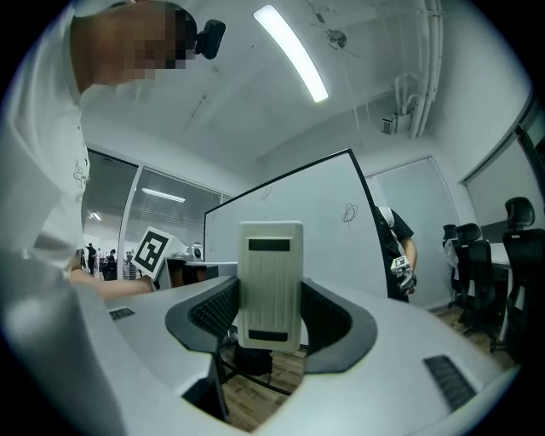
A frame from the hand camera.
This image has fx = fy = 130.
> closest to cam between the point at (292, 186) and the point at (249, 139)? Reply in plain English.
The nearer one is the point at (292, 186).
> Which of these two is further from the camera: the point at (300, 105), the point at (277, 174)? Reply in plain English.
The point at (277, 174) is the farther one.
> What's the depth to the point at (197, 182)? Roughly is fine. Reply in plain English.
Maybe 1.8 m.
> need distance the point at (197, 182) to the point at (249, 299)
Roughly is fine. Reply in plain English.
It's about 2.1 m.
> If I'm looking through this camera, how far away is the point at (249, 299)? Roughly is fine. Reply in plain English.
It's 0.1 m away.
> What distance separates the point at (221, 283) from the point at (277, 174)? Roughly is fine. Reply in plain English.
Roughly 3.0 m.
